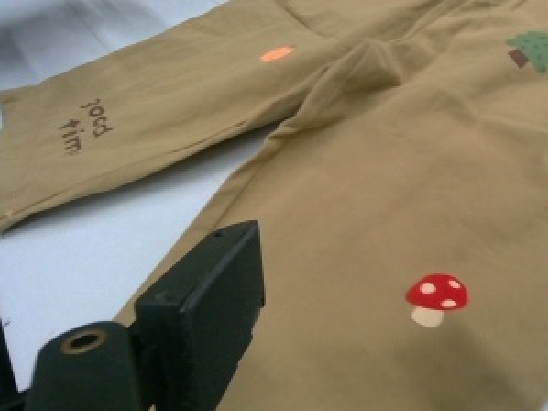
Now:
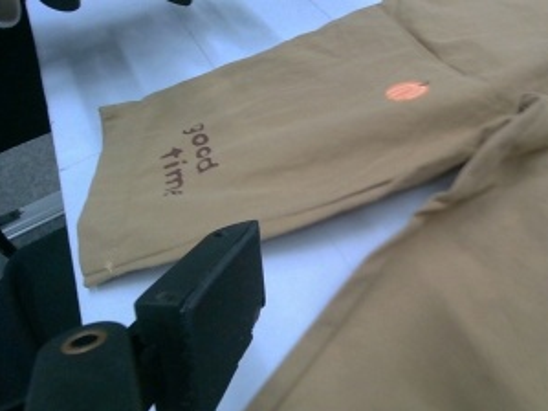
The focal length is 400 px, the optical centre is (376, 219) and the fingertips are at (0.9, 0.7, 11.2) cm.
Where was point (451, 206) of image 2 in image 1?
[302, 131]
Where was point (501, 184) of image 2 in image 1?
[349, 115]
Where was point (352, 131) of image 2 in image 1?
[228, 88]
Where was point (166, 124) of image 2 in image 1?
[64, 102]
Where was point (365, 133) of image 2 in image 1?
[238, 88]
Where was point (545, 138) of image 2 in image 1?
[376, 73]
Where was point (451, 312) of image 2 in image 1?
[301, 208]
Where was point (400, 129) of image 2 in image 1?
[268, 82]
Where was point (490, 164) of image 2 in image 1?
[329, 95]
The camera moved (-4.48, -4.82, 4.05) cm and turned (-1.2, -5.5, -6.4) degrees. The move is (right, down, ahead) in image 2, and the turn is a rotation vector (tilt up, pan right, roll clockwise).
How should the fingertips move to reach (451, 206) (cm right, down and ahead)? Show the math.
Same point in image 1: (302, 131)
Lens distortion: small
Corrected for the turn = (302, 131) rotated by (1.2, 5.5, 6.4) degrees = (351, 118)
Shift in x = 351 - 451 = -100 px
Pixels from centre = 351 - 376 = -25 px
Depth = (focal length · move right - pixels from centre · move ahead) / shift = (400 · (-4.48) - (-25) · 4.05) / (-100) = (-1792 - (-101.25)) / (-100) = -1690.75 / (-100) = 16.9 cm
Right of the camera = (x - centre x) · depth / focal length = (451 - 376) · 16.9 / 400 = 3.2 cm
Down from the camera = (y - centre y) · depth / focal length = (206 - 219) · 16.9 / 400 = -0.5 cm
Offset = (right, down, depth) - fingertips = (3.2, -0.5, 16.9) - (0.9, 0.7, 11.2) = (2.3, -1.2, 5.7) cm
Would closing now pinch that exact spot? no
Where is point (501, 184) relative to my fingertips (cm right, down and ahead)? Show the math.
Same point in image 1: (349, 115)
Lens distortion: small
Corrected for the turn = (349, 115) rotated by (1.2, 5.5, 6.4) degrees = (400, 106)
Shift in x = 400 - 501 = -101 px
Pixels from centre = 400 - 376 = 24 px
Depth = (focal length · move right - pixels from centre · move ahead) / shift = (400 · (-4.48) - 24 · 4.05) / (-101) = (-1792 - 97.2) / (-101) = -1889.2 / (-101) = 18.7 cm
Right of the camera = (x - centre x) · depth / focal length = (501 - 376) · 18.7 / 400 = 5.8 cm
Down from the camera = (y - centre y) · depth / focal length = (184 - 219) · 18.7 / 400 = -1.6 cm
Offset = (right, down, depth) - fingertips = (5.8, -1.6, 18.7) - (0.9, 0.7, 11.2) = (4.9, -2.3, 7.5) cm
Would closing now pinch that exact spot? no
